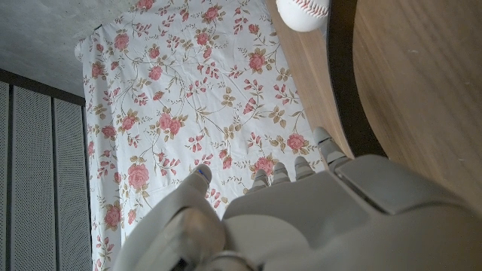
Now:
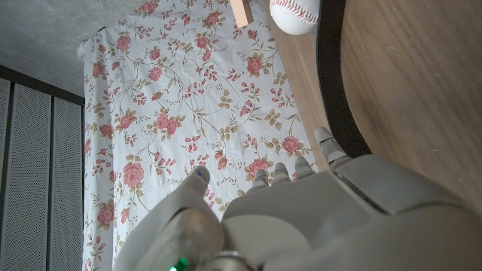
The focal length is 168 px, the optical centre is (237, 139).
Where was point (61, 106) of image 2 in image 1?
[62, 108]
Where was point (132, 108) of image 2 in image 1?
[134, 109]
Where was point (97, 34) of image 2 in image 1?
[94, 32]
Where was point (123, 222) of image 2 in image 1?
[130, 223]
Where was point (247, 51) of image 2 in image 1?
[249, 47]
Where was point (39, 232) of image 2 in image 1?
[47, 232]
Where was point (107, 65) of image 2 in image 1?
[106, 65]
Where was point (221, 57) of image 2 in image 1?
[222, 54]
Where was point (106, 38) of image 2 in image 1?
[103, 36]
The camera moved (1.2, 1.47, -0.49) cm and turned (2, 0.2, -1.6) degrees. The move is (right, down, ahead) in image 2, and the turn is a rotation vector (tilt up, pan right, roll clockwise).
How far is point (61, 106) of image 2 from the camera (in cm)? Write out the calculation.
Match in image 1: (62, 108)
Lens distortion: small
Corrected for the turn = (62, 108) rotated by (-2, -0.2, 1.6) degrees = (63, 109)
Shift in y = 109 − 106 = 3 px, too small to triangulate
Depth by eye ≈ 131.9 cm
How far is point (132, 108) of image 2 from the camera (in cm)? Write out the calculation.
Match in image 1: (134, 109)
Lens distortion: small
Corrected for the turn = (134, 109) rotated by (-2, -0.2, 1.6) degrees = (135, 112)
Shift in y = 112 − 108 = 4 px, too small to triangulate
Depth by eye ≈ 67.9 cm
